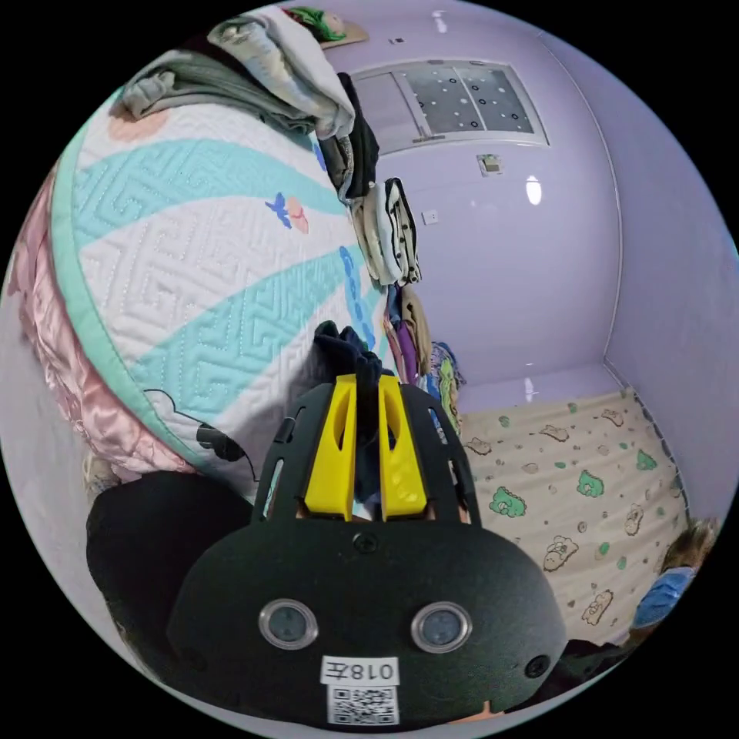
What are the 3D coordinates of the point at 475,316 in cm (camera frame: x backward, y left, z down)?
(-226.0, -117.2, -67.7)

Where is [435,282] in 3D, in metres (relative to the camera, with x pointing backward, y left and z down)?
(-2.122, -0.664, -0.988)

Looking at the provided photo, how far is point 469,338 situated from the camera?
242.5cm

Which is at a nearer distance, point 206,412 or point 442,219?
point 206,412

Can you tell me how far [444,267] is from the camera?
6.598 ft

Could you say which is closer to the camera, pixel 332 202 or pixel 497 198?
pixel 332 202

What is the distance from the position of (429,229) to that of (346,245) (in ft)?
5.62

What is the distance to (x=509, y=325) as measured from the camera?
2.23 metres

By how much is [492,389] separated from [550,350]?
981 mm

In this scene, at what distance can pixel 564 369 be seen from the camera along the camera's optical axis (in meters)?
2.38

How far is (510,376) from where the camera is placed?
262.6cm

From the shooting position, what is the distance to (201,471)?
166 millimetres

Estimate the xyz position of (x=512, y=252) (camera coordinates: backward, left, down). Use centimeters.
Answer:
(-174.3, -144.2, -127.8)

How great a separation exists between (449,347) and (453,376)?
0.38m

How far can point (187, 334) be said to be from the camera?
14.6 cm

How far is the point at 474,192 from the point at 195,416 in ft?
8.14

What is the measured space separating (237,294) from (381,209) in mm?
763

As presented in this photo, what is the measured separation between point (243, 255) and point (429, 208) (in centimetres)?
221.6

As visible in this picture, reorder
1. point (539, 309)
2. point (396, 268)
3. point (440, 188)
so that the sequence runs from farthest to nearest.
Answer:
point (539, 309)
point (440, 188)
point (396, 268)

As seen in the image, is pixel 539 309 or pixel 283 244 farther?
pixel 539 309

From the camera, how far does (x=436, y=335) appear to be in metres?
2.45

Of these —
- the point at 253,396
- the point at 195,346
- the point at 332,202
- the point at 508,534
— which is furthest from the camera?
the point at 508,534

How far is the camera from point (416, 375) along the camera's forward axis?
124.8cm
